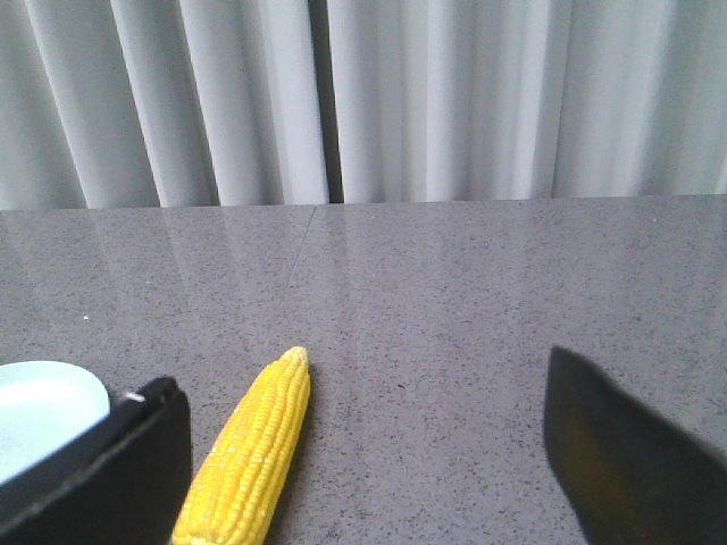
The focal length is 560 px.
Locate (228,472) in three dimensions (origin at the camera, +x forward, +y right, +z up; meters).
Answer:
(0.327, -0.076, -0.124)

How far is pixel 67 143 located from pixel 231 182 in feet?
0.774

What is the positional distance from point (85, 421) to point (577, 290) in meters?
0.450

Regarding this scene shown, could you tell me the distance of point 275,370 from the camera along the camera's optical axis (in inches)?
16.37

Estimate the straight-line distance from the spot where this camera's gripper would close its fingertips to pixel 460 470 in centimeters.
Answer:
29.0

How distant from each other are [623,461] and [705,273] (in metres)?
0.568

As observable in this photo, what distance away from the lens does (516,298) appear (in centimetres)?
54.9

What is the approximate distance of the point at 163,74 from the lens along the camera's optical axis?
0.723 m

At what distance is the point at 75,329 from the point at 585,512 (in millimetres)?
550

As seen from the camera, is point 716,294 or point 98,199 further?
point 98,199

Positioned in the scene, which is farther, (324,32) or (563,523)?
(324,32)

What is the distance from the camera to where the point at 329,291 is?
1.907 ft

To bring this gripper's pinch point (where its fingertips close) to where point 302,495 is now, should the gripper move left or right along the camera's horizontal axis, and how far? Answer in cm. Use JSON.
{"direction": "left", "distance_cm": 4.0}

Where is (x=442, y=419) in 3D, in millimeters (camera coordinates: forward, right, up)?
(416, 61, -119)

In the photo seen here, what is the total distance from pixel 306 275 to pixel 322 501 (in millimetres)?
287

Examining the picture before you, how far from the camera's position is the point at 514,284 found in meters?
0.569

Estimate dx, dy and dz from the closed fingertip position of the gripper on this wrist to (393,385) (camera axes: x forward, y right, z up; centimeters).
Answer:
(33.5, 2.4, -7.0)

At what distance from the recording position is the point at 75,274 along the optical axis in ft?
2.120

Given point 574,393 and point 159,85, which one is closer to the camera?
point 574,393

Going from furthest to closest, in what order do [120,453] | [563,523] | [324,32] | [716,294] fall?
1. [324,32]
2. [716,294]
3. [563,523]
4. [120,453]

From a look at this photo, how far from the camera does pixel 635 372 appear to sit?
448 mm

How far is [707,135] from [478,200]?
0.289 metres

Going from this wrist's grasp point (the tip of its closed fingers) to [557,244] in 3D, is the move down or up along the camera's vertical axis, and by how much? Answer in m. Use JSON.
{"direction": "up", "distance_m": 0.049}

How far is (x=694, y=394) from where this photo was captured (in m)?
0.423

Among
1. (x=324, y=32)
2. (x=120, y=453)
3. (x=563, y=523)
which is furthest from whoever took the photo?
(x=324, y=32)

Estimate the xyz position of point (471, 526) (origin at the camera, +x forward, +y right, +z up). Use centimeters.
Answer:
(34.1, 6.8, -16.1)

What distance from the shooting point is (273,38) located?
2.263ft
